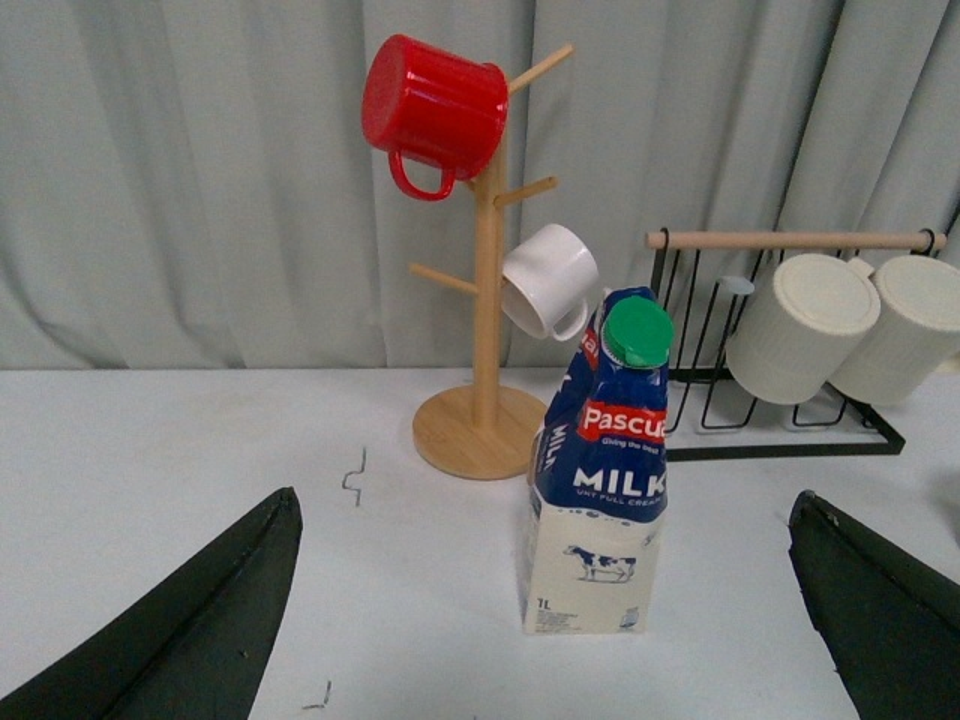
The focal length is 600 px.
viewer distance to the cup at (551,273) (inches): 17.8
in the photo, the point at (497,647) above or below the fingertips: below
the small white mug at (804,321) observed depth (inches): 16.0
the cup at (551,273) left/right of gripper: right
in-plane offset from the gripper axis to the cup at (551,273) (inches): right 1.8, down 3.7
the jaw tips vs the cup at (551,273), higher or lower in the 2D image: lower
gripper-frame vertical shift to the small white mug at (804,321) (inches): down 4.2
